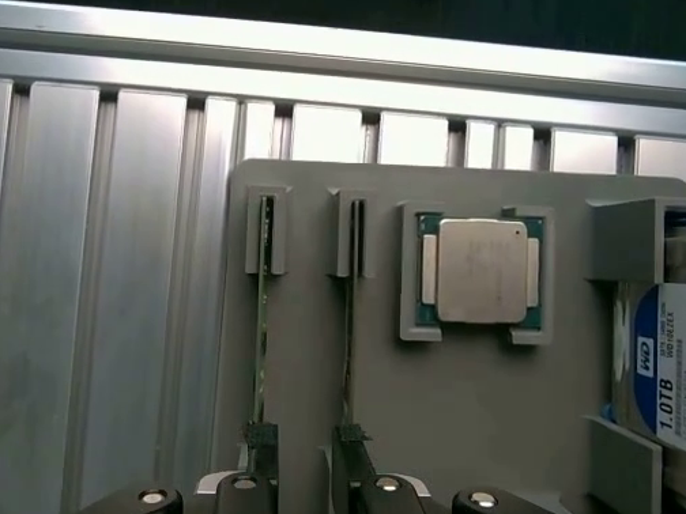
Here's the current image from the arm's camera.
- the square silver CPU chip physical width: 0.04 meters.
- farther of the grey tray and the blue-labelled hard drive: The grey tray.
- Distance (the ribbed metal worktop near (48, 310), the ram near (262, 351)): 0.10 meters.
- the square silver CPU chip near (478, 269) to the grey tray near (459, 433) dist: 0.07 meters.
